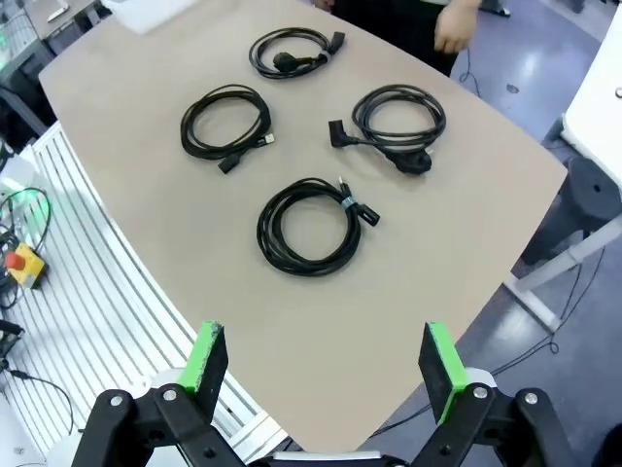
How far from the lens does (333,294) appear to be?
442 millimetres

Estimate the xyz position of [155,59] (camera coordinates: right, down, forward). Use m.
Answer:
(-0.349, -0.402, 0.654)

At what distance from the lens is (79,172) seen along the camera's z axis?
743 mm

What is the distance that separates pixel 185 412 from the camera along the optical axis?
8.1 cm

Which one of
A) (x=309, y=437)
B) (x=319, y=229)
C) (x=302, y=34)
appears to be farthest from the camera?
(x=302, y=34)

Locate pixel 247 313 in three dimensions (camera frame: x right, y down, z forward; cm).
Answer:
(-8.4, 9.3, 44.1)

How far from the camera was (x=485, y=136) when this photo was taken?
51.4 centimetres

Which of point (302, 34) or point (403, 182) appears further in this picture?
point (302, 34)

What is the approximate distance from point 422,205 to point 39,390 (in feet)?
2.789

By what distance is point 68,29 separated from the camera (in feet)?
6.942

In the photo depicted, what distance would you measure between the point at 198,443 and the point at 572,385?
1.602 m

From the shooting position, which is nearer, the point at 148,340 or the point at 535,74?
the point at 148,340

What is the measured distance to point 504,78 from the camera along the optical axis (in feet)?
5.639

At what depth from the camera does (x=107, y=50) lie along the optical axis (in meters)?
0.704

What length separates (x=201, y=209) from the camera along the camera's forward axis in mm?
501

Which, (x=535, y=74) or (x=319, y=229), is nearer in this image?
(x=319, y=229)

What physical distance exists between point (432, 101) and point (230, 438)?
0.650 m

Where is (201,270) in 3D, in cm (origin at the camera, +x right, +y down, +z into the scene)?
(-15.2, 4.1, 46.7)

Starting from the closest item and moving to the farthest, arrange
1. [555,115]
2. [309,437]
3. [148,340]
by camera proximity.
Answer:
[309,437], [148,340], [555,115]

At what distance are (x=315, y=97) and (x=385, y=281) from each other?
0.331 meters

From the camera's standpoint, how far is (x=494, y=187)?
48.1 cm

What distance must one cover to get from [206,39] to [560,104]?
2.013m

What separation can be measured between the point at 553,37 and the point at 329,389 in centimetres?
290.5
